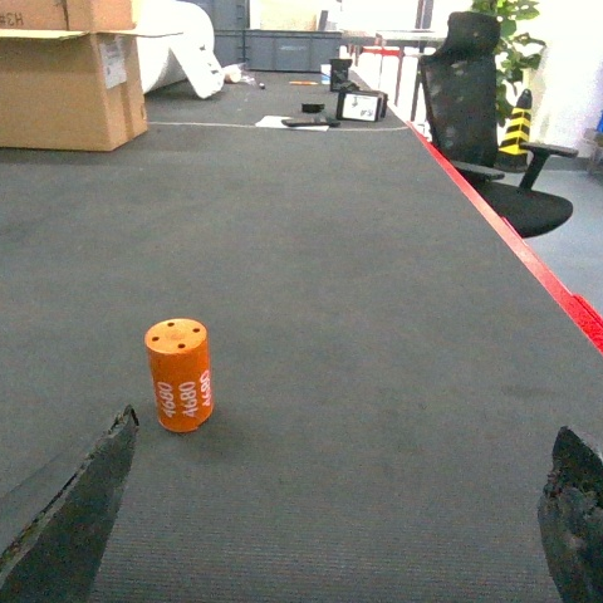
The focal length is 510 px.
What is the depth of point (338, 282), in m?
0.631
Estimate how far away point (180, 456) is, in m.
0.375
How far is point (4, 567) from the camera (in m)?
0.063
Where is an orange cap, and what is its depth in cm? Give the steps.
Location: (179, 373)
Edges: (172, 318), (191, 431)
Size in the image = sqrt((191 - 172)**2 + (431 - 318)**2) = 115 px
True size ~ 9.0 cm
Depth = focal length * true size / size in the image = 510 * 9.0 / 115 = 39.9 cm
